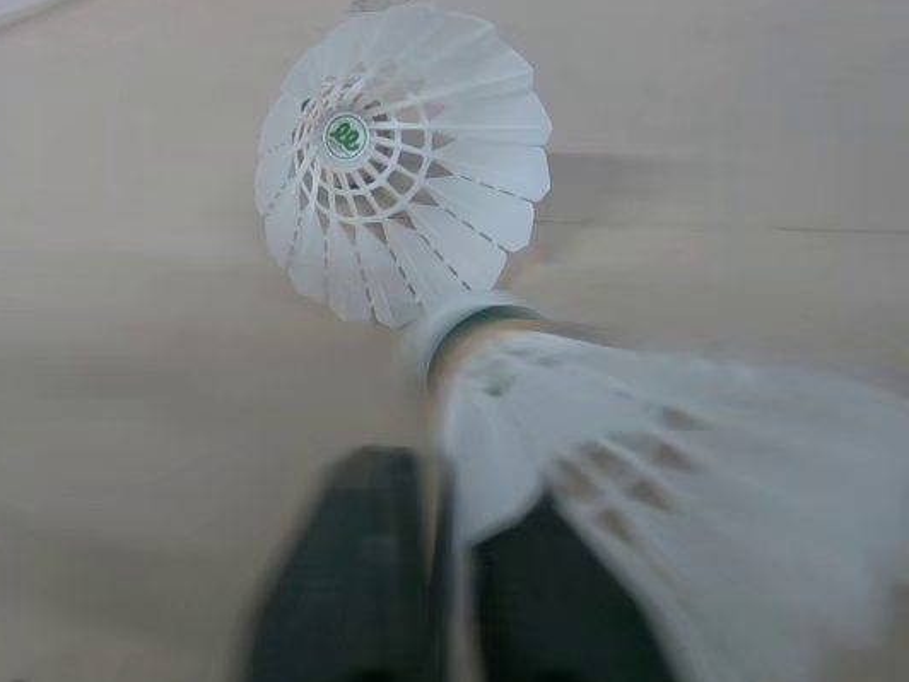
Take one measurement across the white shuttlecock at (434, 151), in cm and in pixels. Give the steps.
Actual size: about 7.2 cm
Endpoints: (260, 209), (546, 114)
Size in the image = sqrt((546 - 260)^2 + (209 - 114)^2) = 301 px
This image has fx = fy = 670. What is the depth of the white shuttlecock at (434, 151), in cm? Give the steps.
Distance from the camera = focal length * actual size / size in the image = 670 * 7.2 / 301 = 16.0 cm
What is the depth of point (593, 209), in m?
0.178
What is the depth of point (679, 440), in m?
0.108
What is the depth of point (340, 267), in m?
0.158
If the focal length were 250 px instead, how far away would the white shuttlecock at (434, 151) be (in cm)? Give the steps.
Distance from the camera = focal length * actual size / size in the image = 250 * 7.2 / 301 = 6.0 cm
